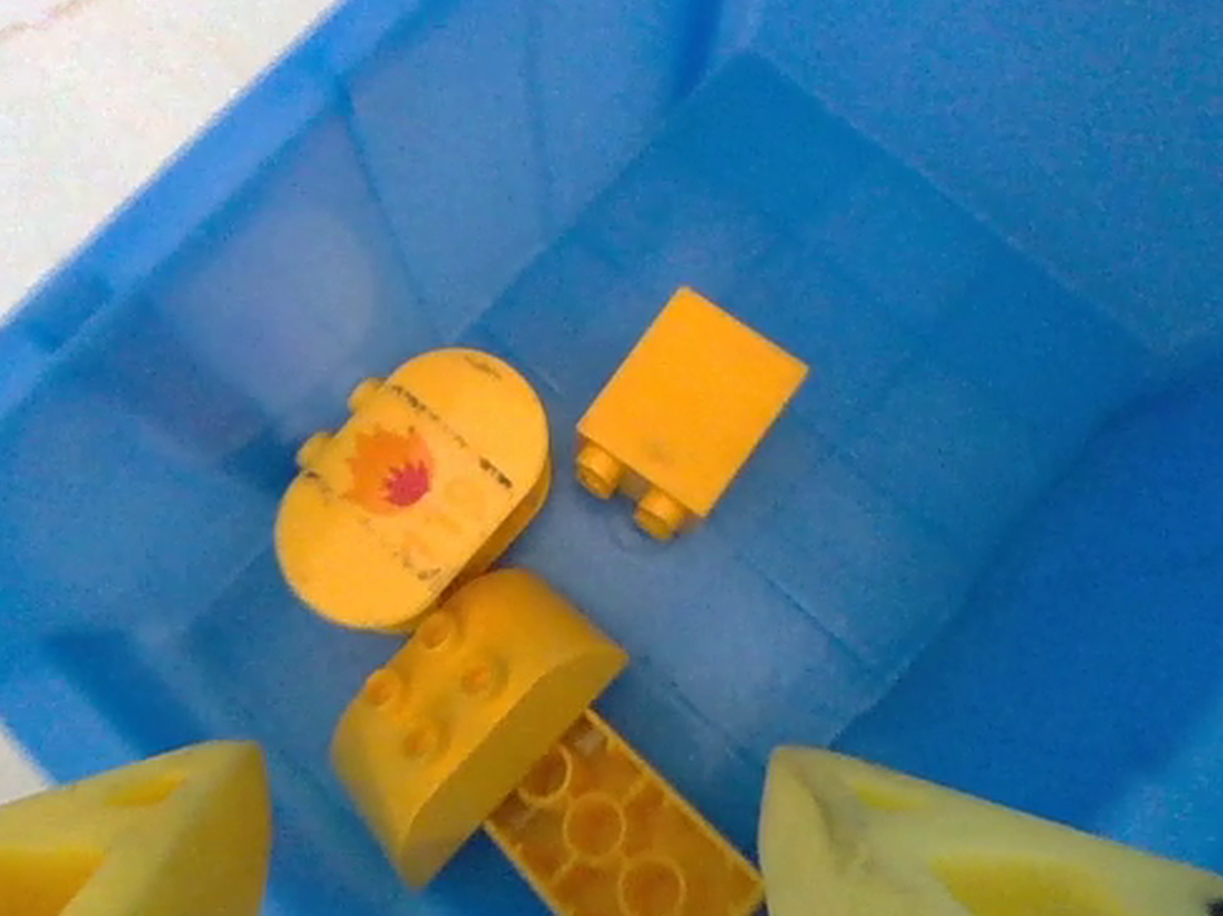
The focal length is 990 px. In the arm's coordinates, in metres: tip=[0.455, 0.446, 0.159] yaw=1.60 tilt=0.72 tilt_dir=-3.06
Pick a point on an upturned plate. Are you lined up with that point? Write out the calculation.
Upturned plate: pixel (622, 866)
Going straight down, the gripper lands at: (537, 743)
Offset right in the image ≈ 0.016 m
Offset up in the image ≈ -0.021 m
Image right, in the arm's axes = (cos(yaw), sin(yaw)) = (cos(1.60), sin(1.60)) = (-0.029, 1.000)
Image up, in the arm's axes = (-sin(yaw), cos(yaw)) = (-1.000, -0.029)
Move = offset right × image right + offset up × image up = 0.016 × (-0.029, 1.000) + (-0.021) × (-1.000, -0.029) = (0.021, 0.017) m
Goal = tip + move = (0.455, 0.446) + (0.021, 0.017) = (0.476, 0.463) m
Distance to move = √(0.021² + 0.017²) = 0.027 m
Lined up (within 0.02 m)? 0.027 ≥ 0.02, so no
